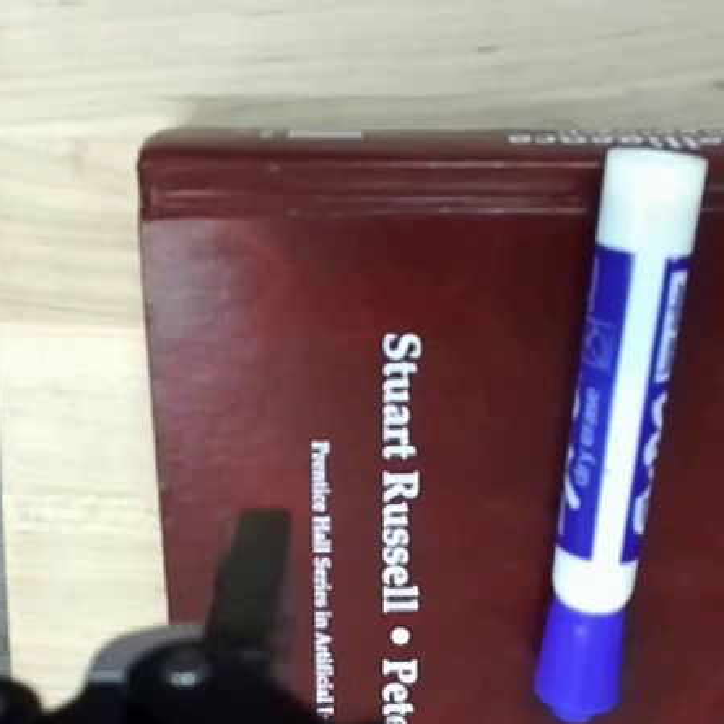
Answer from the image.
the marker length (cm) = 12.1
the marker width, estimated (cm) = 1.7
